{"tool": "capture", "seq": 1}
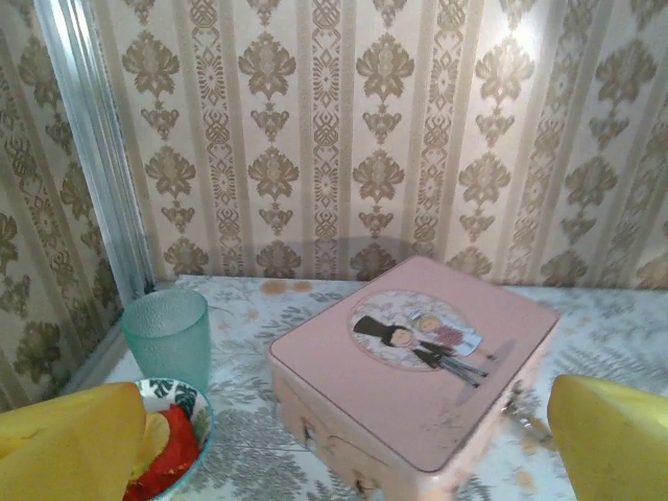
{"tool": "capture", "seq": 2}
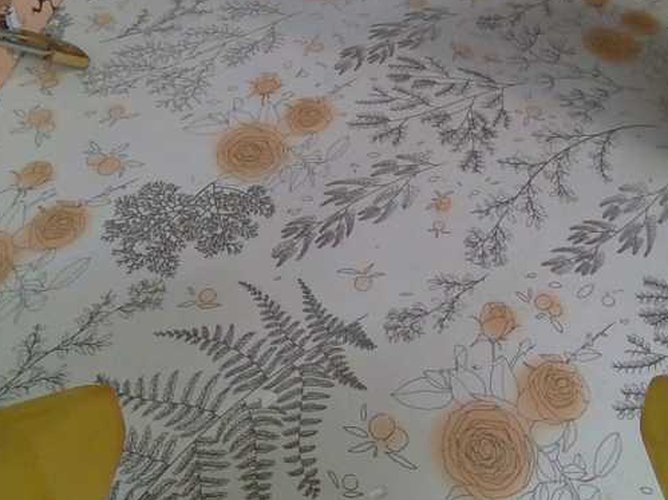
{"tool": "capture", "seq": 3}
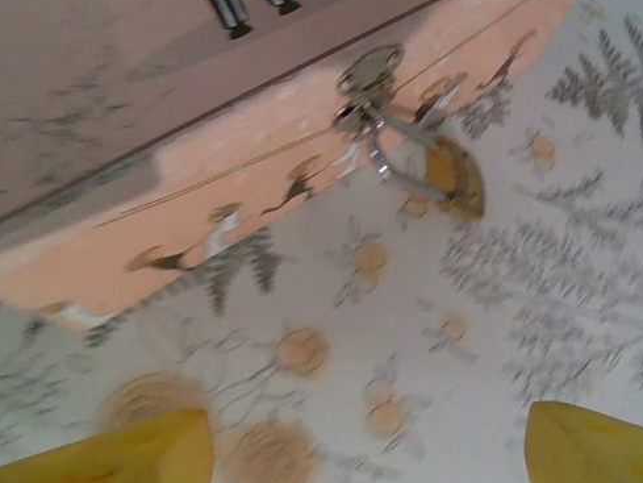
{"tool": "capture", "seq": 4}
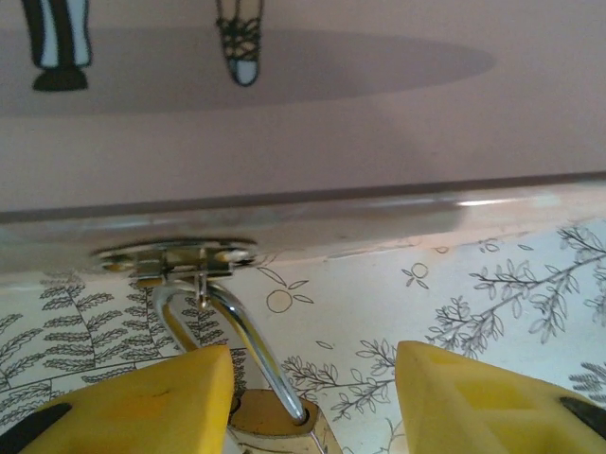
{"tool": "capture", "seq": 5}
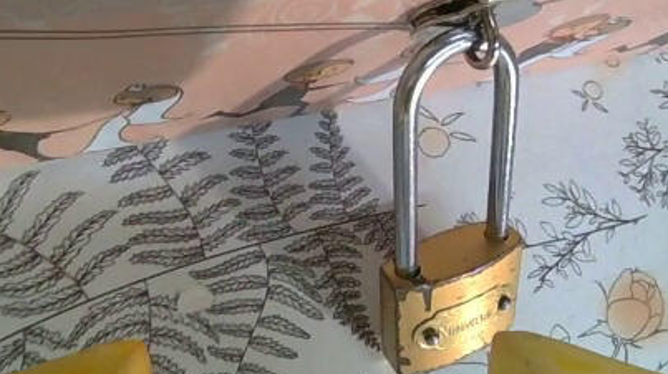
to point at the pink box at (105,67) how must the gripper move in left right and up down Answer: left 3.1 centimeters, up 4.0 centimeters
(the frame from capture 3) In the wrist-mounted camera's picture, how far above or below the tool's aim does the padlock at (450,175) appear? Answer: up 1.1 centimeters
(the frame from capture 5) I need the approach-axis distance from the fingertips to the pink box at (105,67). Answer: 1.7 centimeters
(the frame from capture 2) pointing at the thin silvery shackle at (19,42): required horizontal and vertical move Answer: left 20.9 centimeters, up 3.2 centimeters
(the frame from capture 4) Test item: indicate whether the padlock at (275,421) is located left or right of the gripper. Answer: left
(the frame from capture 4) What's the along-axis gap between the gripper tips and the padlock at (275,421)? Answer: 0.7 centimeters
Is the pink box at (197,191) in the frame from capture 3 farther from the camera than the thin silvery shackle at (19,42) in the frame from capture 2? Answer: no
